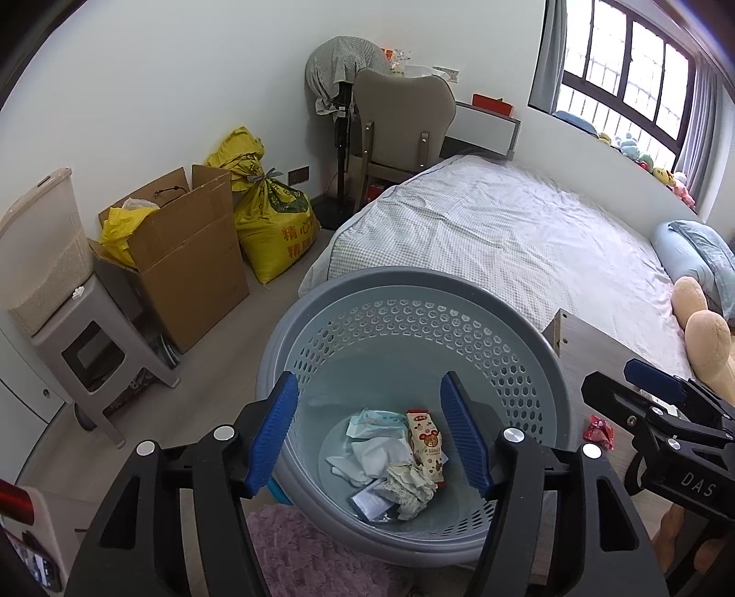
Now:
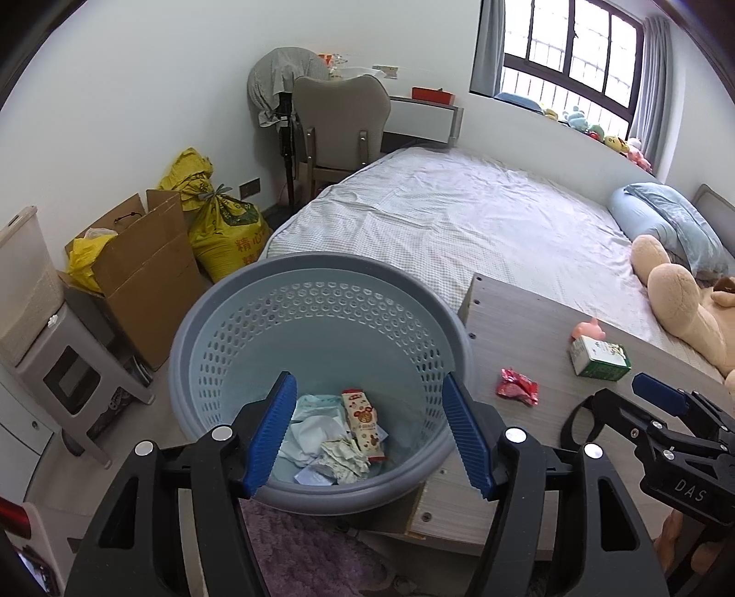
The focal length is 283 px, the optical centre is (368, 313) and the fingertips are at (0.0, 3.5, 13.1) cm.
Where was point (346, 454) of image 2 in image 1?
[416, 482]
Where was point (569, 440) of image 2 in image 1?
[632, 483]
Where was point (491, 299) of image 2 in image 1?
[577, 339]
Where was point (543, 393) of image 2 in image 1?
[616, 438]
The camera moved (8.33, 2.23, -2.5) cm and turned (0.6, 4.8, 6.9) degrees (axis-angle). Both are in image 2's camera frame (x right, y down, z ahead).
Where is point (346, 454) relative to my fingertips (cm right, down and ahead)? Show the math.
Match in image 1: (416, 482)
Lens distortion: too large to triangulate
Depth by eye ≈ 31.6 cm
Right of the camera ≈ -2.8 cm
Down from the camera ≈ 17.3 cm
From the fingertips = (right, down, depth) - fingertips = (-2.8, 17.3, 31.6) - (0.0, 3.5, 13.1) = (-2.8, 13.8, 18.5) cm
Would closing now pinch that exact spot? no
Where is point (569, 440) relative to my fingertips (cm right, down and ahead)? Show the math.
Match in image 1: (632, 483)
Lens distortion: too large to triangulate
Depth by eye ≈ 18.8 cm
Right of the camera ≈ 18.0 cm
Down from the camera ≈ 11.4 cm
From the fingertips = (right, down, depth) - fingertips = (18.0, 11.4, 18.8) - (0.0, 3.5, 13.1) = (18.0, 7.9, 5.7) cm
Would closing now pinch that exact spot? no
